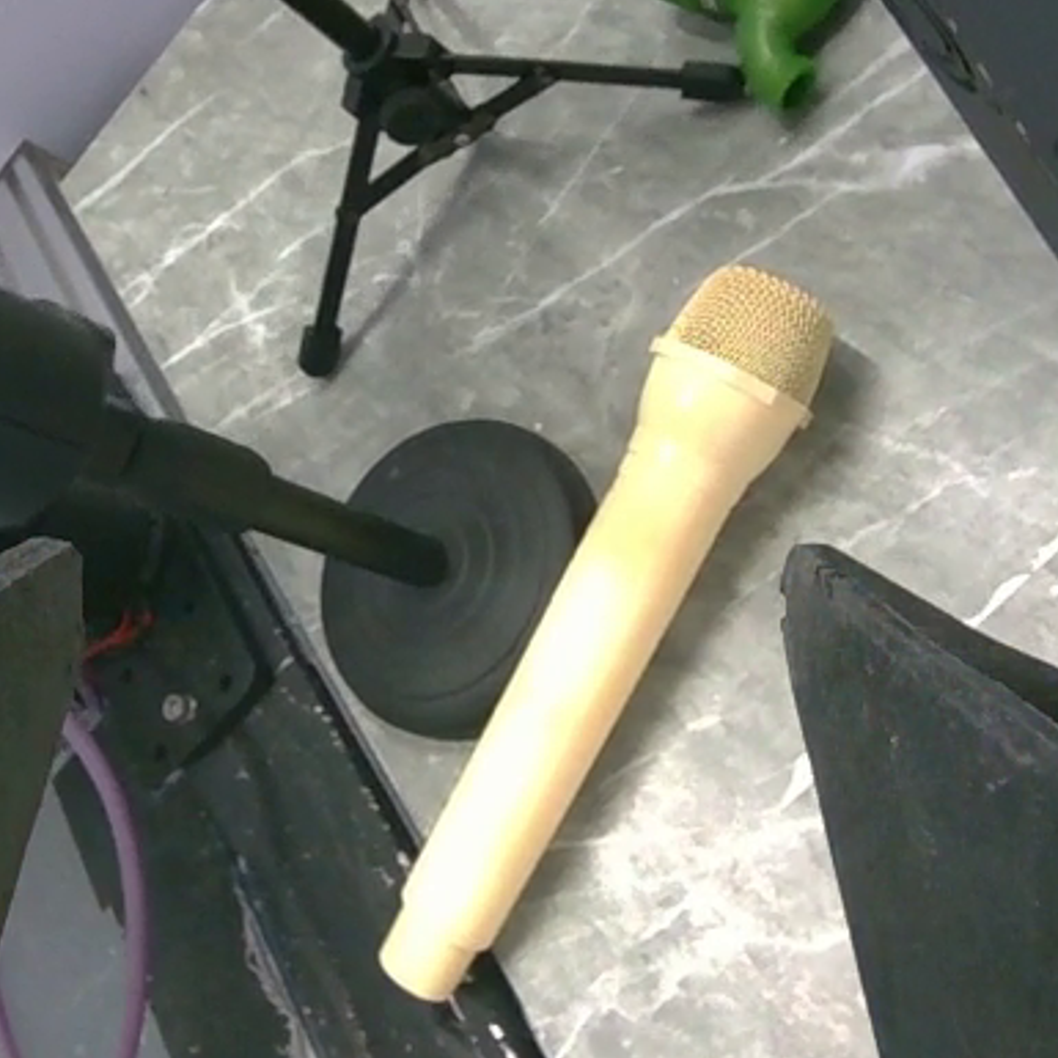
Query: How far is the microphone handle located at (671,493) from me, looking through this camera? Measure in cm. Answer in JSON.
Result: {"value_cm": 33.7}
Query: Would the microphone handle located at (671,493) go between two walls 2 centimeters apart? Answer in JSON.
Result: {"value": false}
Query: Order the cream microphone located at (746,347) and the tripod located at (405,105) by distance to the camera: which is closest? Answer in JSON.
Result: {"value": "cream microphone"}
